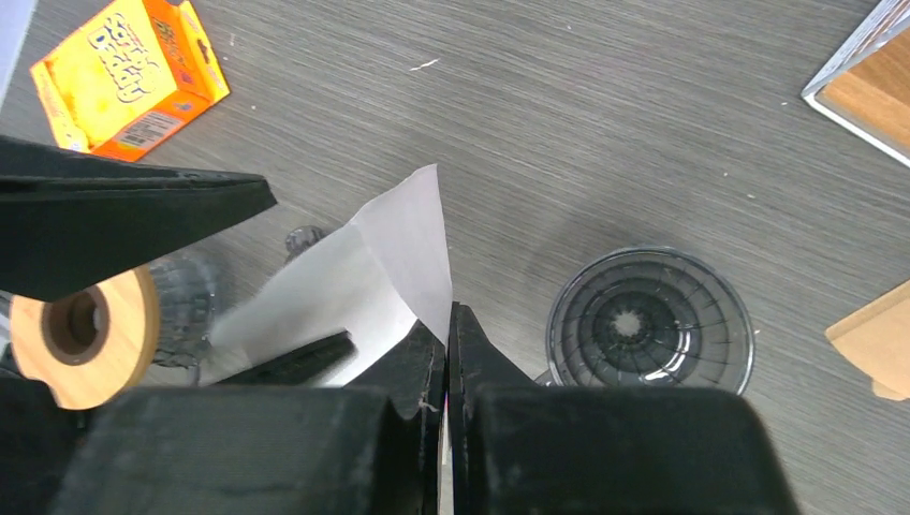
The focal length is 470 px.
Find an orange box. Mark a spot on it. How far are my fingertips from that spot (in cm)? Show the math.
Where the fingertips would meet: pixel (448, 311), depth ≈ 14.9 cm
Orange box: pixel (128, 79), depth ≈ 38.9 cm
Forward = object depth − fingertip depth = 38.9 − 14.9 = 24.0 cm
Right of the fingertips ≈ -27.6 cm
Down from the fingertips ≈ -16.9 cm
Straight-line distance = √(forward² + right² + down²) = √(24.0² + (-27.6)² + (-16.9)²) = 40.3 cm
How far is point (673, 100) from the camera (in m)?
0.32
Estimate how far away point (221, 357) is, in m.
0.41
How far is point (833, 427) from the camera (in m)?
0.30
